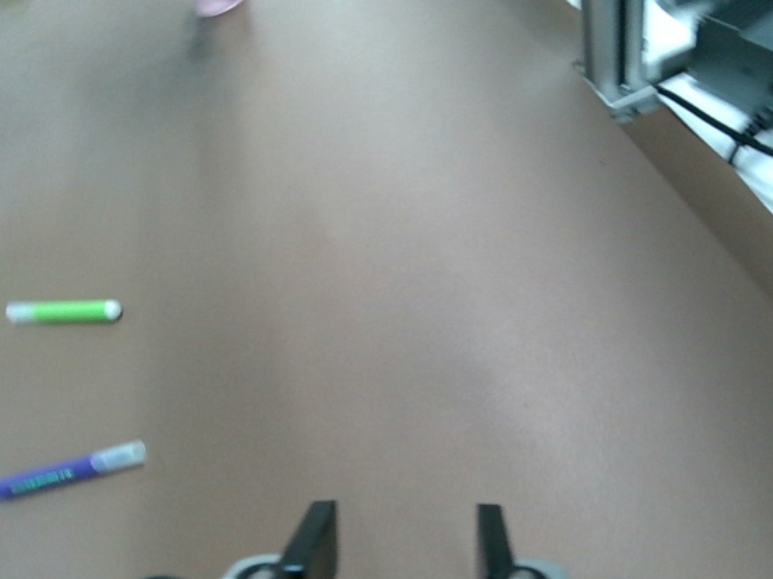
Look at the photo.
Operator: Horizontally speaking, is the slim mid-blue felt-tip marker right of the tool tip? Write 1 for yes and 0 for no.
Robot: 0
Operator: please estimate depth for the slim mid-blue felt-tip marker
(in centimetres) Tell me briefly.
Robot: Maybe 39.3 centimetres.
